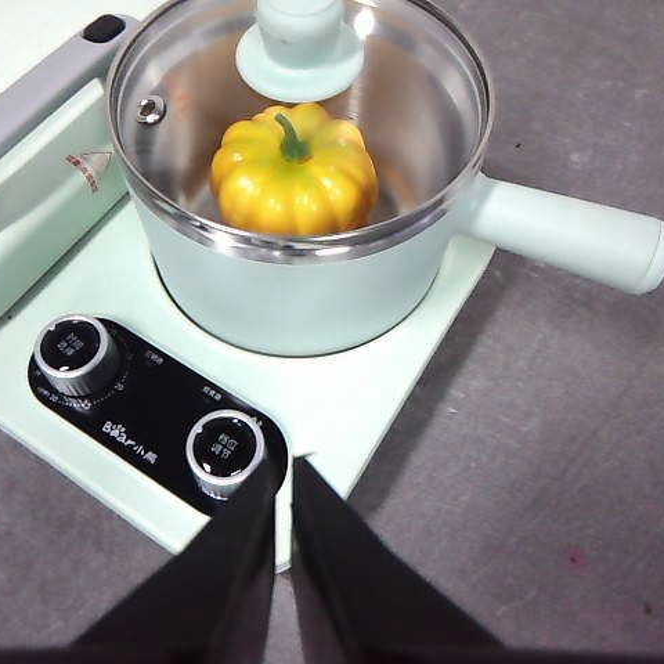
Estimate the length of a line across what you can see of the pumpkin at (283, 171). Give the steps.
Real size ≈ 7.9 cm
Edge pixels: (209, 177), (374, 165)
Size in pixels = √((374 - 209)² + (177 - 165)²) = 165 px
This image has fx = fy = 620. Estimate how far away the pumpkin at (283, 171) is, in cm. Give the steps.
Distance from the camera = focal length × real size / size in pixels = 620 × 7.9 / 165 = 29.7 cm
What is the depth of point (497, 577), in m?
0.302
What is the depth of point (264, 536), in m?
0.097
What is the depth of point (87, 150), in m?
0.319
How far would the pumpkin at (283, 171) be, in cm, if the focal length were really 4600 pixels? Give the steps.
Distance from the camera = focal length × real size / size in pixels = 4600 × 7.9 / 165 = 220.2 cm
